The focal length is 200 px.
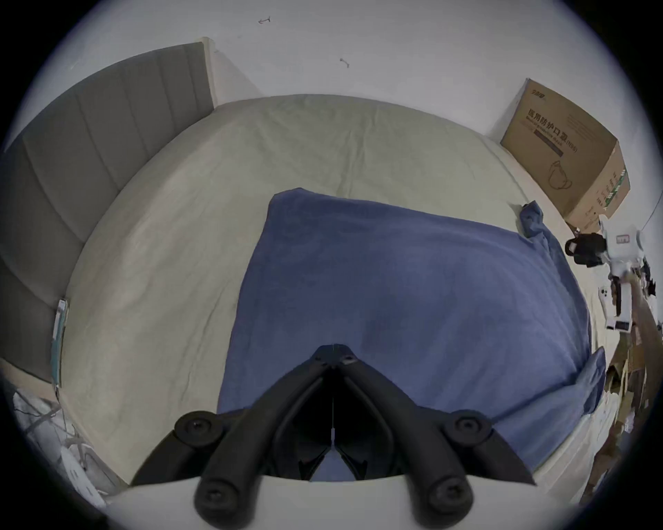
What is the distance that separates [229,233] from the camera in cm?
21.0

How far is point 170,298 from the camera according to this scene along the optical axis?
0.534 ft

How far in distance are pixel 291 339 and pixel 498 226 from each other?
367mm

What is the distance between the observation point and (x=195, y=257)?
0.19 m

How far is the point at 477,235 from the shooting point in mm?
242

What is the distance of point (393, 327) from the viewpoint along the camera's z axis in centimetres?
16.8

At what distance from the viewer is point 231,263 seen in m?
0.19

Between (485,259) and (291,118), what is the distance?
540 mm

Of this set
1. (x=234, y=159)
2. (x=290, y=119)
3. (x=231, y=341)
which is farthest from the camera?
(x=290, y=119)

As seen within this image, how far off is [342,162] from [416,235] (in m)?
0.18

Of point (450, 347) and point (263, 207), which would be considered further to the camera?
point (263, 207)

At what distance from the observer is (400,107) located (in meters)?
0.62

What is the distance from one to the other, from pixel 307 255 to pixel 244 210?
0.11 m

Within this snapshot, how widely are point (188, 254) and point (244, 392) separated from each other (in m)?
0.17

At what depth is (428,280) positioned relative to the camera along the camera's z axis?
0.20m

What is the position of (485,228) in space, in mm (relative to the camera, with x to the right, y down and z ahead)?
(247, -60, 250)

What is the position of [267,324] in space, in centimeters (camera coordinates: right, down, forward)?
(-5.6, 5.1, 16.2)

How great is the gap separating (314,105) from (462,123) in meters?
0.76

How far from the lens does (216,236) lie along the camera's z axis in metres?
0.21

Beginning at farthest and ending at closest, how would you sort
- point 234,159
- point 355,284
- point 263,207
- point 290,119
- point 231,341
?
1. point 290,119
2. point 234,159
3. point 263,207
4. point 355,284
5. point 231,341

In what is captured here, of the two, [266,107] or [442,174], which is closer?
[442,174]

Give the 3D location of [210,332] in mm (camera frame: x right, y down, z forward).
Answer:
(-111, 61, 152)

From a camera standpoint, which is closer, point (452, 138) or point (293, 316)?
point (293, 316)
